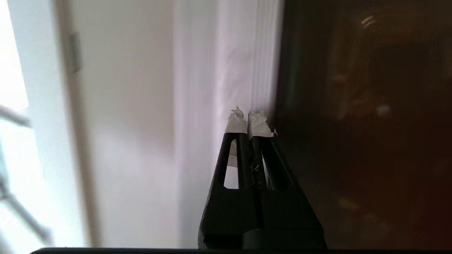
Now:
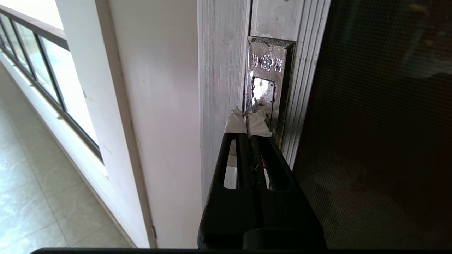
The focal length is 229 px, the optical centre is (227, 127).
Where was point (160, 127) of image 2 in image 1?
[134, 213]
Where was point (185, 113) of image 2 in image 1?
[162, 200]
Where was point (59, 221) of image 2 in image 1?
out of view
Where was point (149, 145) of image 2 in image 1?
[119, 232]
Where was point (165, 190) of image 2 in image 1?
out of view
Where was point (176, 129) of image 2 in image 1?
[151, 216]
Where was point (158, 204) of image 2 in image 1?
out of view
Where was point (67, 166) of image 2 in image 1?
out of view
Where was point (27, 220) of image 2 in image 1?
out of view
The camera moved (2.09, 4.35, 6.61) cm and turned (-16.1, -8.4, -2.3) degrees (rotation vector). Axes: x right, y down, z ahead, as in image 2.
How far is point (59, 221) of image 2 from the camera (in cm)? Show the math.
Same point in image 1: out of view, so can't triangulate
Estimated depth ≈ 168.0 cm
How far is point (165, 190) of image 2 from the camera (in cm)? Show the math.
Same point in image 1: out of view, so can't triangulate
Estimated depth ≈ 81.5 cm
